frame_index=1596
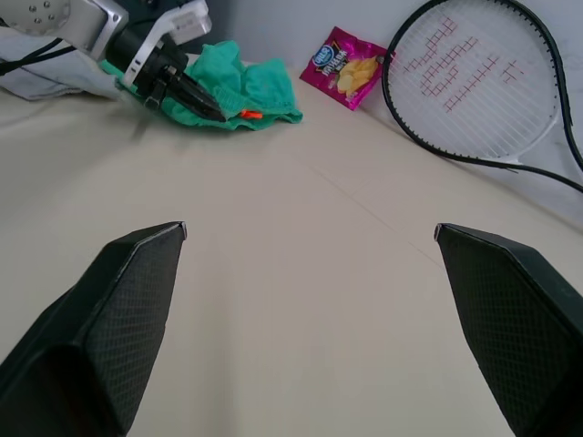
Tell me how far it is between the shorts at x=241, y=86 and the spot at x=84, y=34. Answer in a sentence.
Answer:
Between the shorts at x=241, y=86 and the spot at x=84, y=34, the distance is 24.8 centimetres.
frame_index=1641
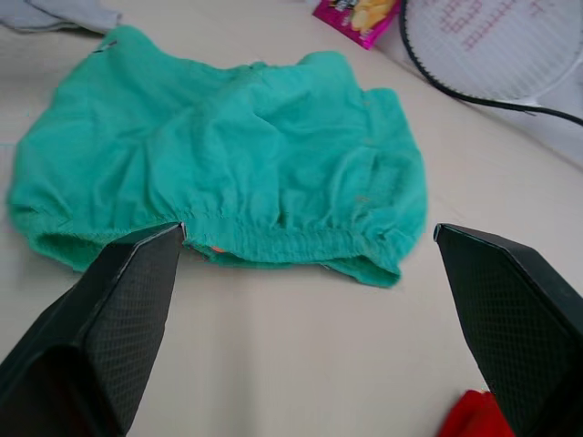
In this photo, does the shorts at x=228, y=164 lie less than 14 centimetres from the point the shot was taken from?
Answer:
no
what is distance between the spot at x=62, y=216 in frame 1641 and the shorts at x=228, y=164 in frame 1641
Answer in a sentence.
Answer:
The direct distance between the spot at x=62, y=216 in frame 1641 and the shorts at x=228, y=164 in frame 1641 works out to 9.9 centimetres.
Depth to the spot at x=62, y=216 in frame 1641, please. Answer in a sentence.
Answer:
The photo places the spot at x=62, y=216 in frame 1641 at a depth of 18.8 centimetres.
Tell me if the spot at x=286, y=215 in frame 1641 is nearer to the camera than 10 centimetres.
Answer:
no
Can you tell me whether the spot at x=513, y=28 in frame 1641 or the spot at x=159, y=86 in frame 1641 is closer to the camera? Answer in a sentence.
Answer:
Of the two, the spot at x=513, y=28 in frame 1641 and the spot at x=159, y=86 in frame 1641, the one nearest the camera is the spot at x=159, y=86 in frame 1641.
